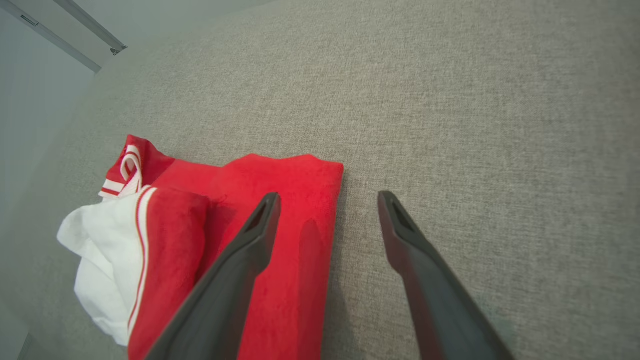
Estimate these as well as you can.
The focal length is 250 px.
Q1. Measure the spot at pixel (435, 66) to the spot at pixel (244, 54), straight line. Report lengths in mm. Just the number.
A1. 185

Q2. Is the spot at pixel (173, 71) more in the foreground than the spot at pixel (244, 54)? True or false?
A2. False

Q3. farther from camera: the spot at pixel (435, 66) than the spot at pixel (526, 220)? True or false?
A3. True

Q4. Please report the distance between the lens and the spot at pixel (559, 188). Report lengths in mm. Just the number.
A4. 114

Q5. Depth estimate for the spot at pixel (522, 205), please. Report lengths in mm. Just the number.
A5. 117

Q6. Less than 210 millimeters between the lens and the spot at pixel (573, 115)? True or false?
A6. True

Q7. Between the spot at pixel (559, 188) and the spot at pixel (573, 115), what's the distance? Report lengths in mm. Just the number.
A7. 43

